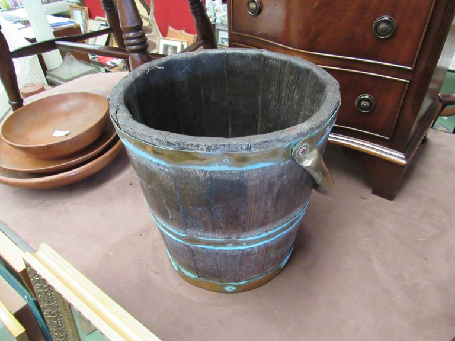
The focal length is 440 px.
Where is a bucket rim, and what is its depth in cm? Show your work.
Position in the image: (222, 142)
Edges: (112, 116), (339, 103)
Size in the image = √((339 - 112)² + (116 - 103)²) = 227 px
Actual size ≈ 29.8 cm
Distance from the camera = focal length × actual size / size in the image = 440 × 29.8 / 227 = 57.8 cm
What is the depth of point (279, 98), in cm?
81.7
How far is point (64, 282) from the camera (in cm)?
61.2
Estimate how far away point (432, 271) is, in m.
0.814
